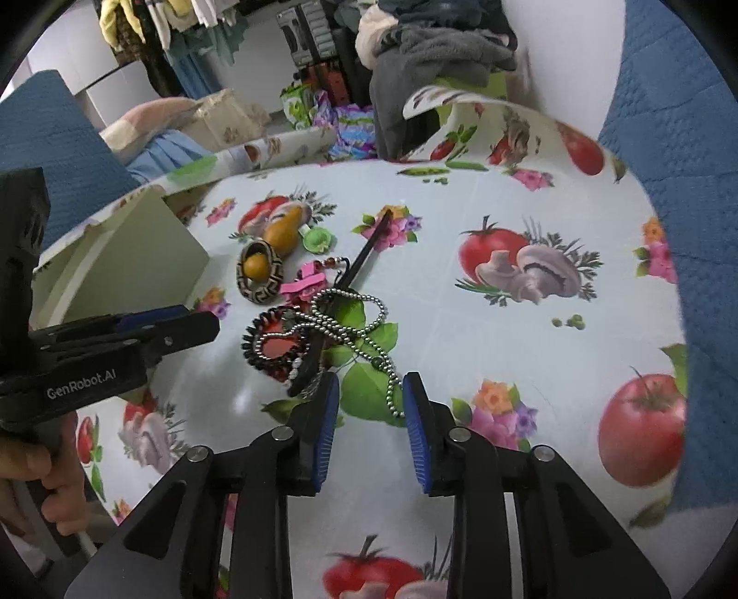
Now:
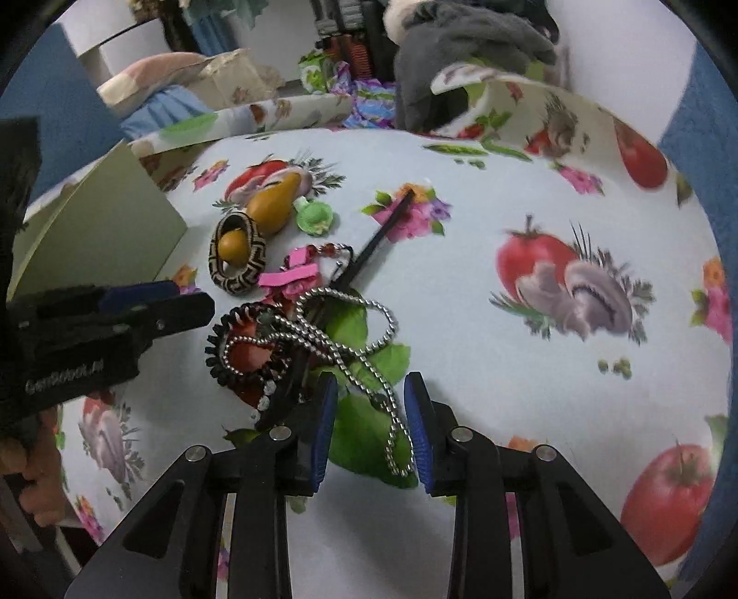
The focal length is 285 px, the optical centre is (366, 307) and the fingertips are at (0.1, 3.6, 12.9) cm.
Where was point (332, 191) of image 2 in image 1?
[328, 218]
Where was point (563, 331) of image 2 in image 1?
[518, 300]
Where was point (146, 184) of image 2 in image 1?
[173, 223]
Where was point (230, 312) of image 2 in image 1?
[259, 316]
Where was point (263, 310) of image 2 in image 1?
[285, 311]
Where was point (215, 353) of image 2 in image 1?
[250, 348]
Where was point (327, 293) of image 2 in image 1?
[333, 292]
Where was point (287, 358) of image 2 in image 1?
[307, 343]
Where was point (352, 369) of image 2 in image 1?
[357, 344]
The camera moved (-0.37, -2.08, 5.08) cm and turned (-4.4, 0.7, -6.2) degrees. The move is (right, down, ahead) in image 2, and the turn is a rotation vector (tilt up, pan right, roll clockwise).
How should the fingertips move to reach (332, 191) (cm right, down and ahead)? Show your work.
Same point in image 1: (328, 218)
Lens distortion: small
Corrected for the turn = (328, 218) rotated by (4.4, -0.7, 6.2) degrees = (335, 189)
Disparity in x = 335 - 332 = 3 px, too small to triangulate
Depth by eye ≈ 20.0 cm
Right of the camera ≈ -2.6 cm
Down from the camera ≈ -8.7 cm
Offset = (right, down, depth) - fingertips = (-2.6, -8.7, 20.0) - (0.1, 3.6, 12.9) = (-2.7, -12.3, 7.1) cm
Between the fingers? no
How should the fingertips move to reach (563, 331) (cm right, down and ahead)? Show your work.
Same point in image 1: (518, 300)
Lens distortion: too large to triangulate
Depth by eye ≈ 12.7 cm
Right of the camera ≈ 10.7 cm
Down from the camera ≈ 1.3 cm
Offset = (right, down, depth) - fingertips = (10.7, 1.3, 12.7) - (0.1, 3.6, 12.9) = (10.6, -2.3, -0.2) cm
Between the fingers? no
